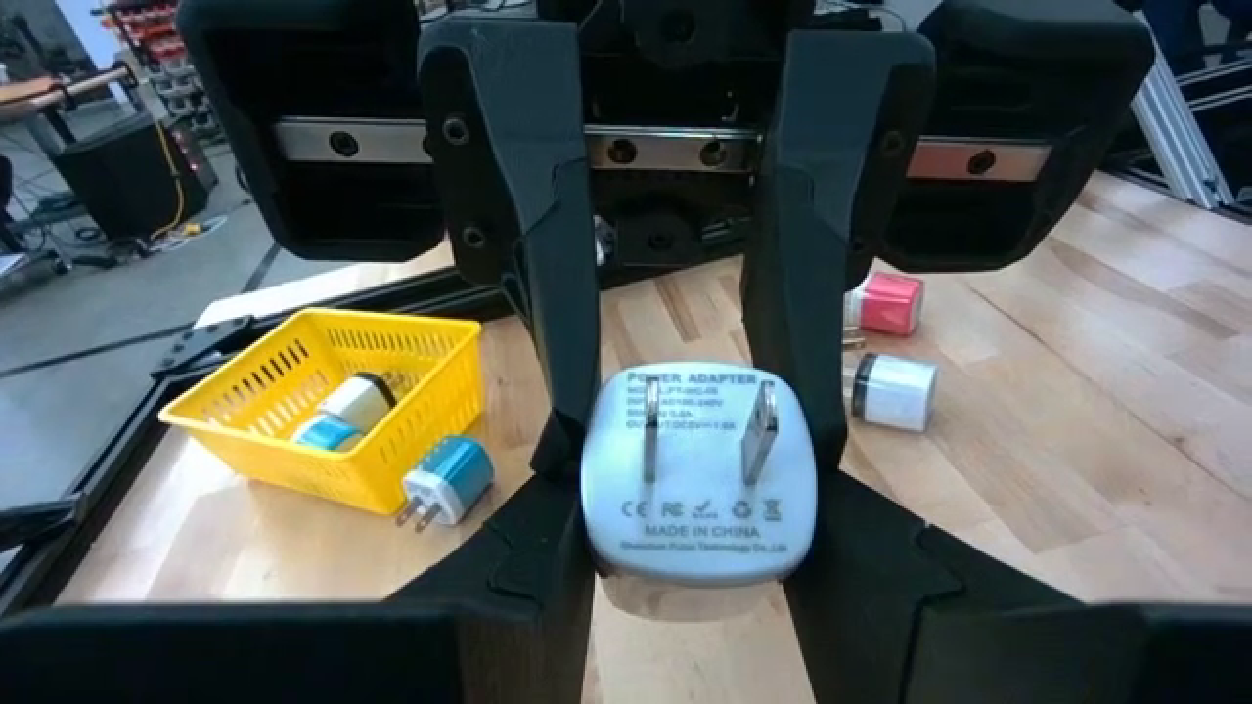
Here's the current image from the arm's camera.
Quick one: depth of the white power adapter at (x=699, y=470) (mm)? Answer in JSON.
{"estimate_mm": 79}

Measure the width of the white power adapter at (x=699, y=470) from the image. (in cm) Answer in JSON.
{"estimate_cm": 2.9}

